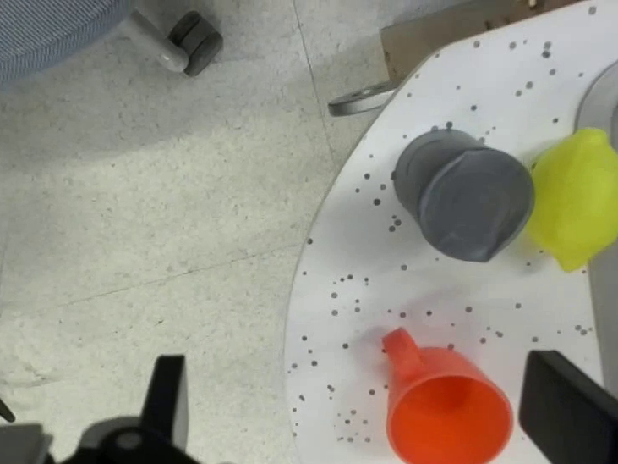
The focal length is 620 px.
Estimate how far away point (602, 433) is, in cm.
12.8
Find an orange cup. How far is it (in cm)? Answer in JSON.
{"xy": [450, 409], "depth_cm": 29.5}
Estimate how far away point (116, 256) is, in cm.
94.6
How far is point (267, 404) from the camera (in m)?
1.02
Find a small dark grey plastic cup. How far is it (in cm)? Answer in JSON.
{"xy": [465, 187], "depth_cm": 22.5}
